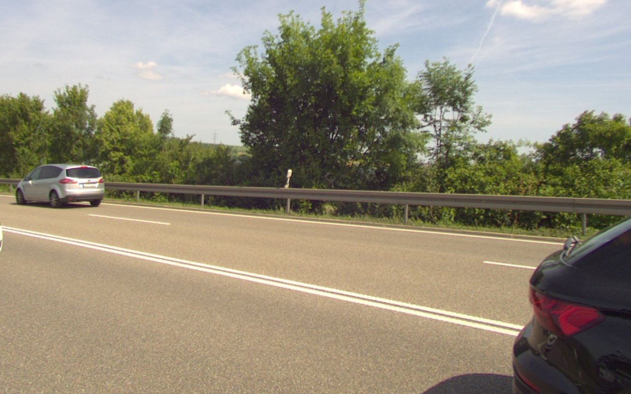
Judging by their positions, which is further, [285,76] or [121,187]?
[285,76]

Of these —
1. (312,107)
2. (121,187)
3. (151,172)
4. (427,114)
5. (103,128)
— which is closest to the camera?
(427,114)

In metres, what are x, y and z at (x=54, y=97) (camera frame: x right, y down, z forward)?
(-15.50, -5.67, 27.34)

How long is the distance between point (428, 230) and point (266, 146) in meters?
11.0

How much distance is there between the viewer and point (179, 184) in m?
21.5

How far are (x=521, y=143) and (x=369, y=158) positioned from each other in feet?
15.3

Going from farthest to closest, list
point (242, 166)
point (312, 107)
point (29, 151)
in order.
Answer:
point (29, 151) → point (242, 166) → point (312, 107)

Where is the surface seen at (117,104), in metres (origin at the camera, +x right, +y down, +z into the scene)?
(-12.50, -5.64, 29.54)

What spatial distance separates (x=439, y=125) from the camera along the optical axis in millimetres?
15199

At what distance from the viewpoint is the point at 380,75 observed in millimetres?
16051

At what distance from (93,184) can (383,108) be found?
10085 millimetres

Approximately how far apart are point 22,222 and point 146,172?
10.9m

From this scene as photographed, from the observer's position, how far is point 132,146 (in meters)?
29.1

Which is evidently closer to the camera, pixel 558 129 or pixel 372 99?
pixel 558 129

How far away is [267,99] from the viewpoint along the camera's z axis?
18484 mm

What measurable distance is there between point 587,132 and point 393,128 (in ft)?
19.1

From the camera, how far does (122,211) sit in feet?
55.4

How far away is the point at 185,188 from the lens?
59.1 feet

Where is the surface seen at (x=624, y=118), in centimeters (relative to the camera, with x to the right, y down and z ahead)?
(825, -207, 1384)

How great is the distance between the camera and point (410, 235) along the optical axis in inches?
448

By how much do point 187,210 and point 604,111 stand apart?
13086 mm

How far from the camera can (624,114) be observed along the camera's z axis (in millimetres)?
13753

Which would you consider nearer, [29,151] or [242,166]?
[242,166]
